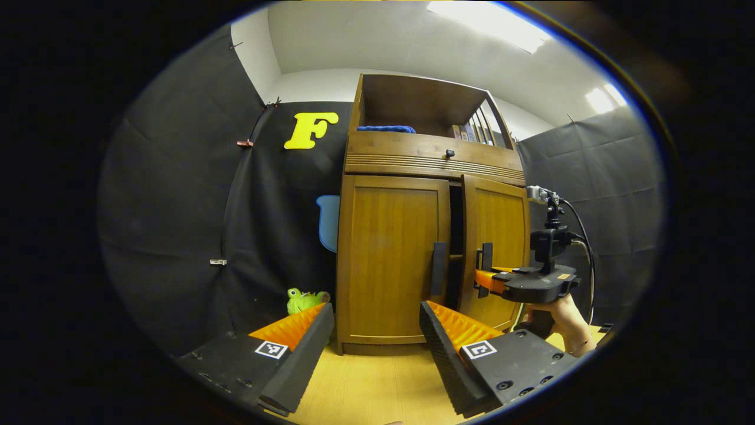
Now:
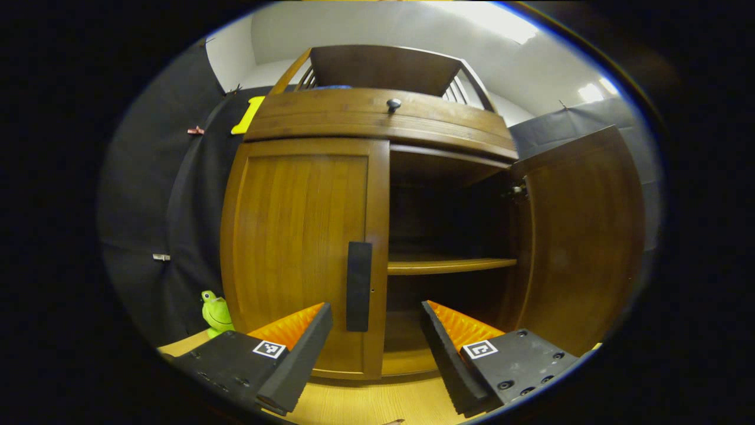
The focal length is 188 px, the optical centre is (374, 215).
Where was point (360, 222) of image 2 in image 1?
[435, 237]
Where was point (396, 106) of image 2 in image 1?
[452, 154]
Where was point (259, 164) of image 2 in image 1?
[364, 192]
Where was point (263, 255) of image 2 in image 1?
[374, 254]
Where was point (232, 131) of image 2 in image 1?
[285, 146]
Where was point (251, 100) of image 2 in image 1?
[297, 116]
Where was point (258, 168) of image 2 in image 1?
[365, 196]
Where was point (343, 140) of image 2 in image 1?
[422, 180]
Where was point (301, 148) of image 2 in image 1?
[396, 184]
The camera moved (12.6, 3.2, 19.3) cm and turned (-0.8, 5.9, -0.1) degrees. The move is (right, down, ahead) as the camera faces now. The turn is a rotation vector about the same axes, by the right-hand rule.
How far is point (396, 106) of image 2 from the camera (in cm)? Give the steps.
Match in image 1: (452, 154)
Lens distortion: too large to triangulate
Depth by eye ≈ 29.3 cm
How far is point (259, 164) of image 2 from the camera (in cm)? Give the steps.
Match in image 1: (364, 192)
Lens distortion: too large to triangulate
Depth by eye ≈ 26.9 cm
